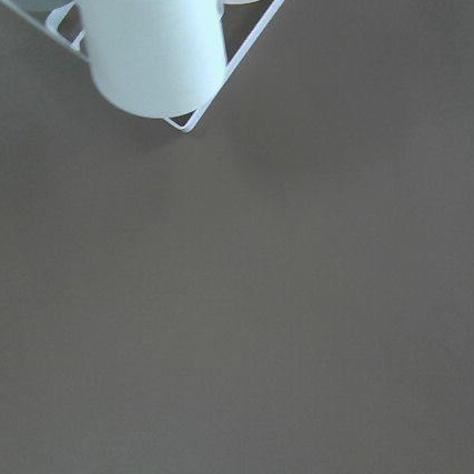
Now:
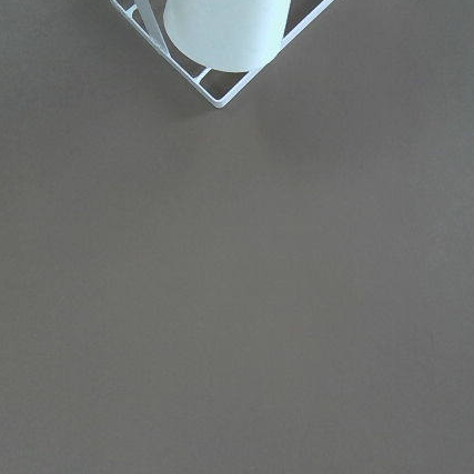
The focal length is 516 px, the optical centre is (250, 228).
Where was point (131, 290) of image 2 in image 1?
[58, 365]
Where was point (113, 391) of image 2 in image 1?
[66, 465]
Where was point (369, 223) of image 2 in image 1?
[277, 250]
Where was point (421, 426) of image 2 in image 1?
[372, 450]
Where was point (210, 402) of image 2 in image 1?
[158, 460]
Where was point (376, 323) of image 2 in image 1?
[306, 353]
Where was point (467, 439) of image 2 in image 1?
[423, 454]
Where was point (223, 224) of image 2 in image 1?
[130, 282]
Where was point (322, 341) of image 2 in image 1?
[254, 381]
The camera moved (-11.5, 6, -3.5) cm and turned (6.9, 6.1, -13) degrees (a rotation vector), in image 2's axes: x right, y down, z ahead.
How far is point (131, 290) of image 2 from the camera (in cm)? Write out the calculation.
Same point in image 1: (58, 365)
Lens distortion: small
With the camera's turn undone = (58, 365) rotated by (-6.9, -6.1, 13) degrees = (-52, 384)
Parallax in x = -52 - 131 = -183 px
Pixels from centre = -52 - 250 = -302 px
Depth = (focal length × move right - pixels from centre × move ahead) / parallax = (516 × (-11.5) - (-302) × (-3.5)) / (-183) = (-5934 - 1057) / (-183) = -6991 / (-183) = 38.2 cm
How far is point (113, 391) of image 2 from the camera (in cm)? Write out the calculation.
Same point in image 1: (66, 465)
Lens distortion: small
With the camera's turn undone = (66, 465) rotated by (-6.9, -6.1, 13) degrees = (-75, 499)
Parallax in x = -75 - 113 = -188 px
Pixels from centre = -75 - 250 = -325 px
Depth = (focal length × move right - pixels from centre × move ahead) / parallax = (516 × (-11.5) - (-325) × (-3.5)) / (-188) = (-5934 - 1137.5) / (-188) = -7071.5 / (-188) = 37.6 cm
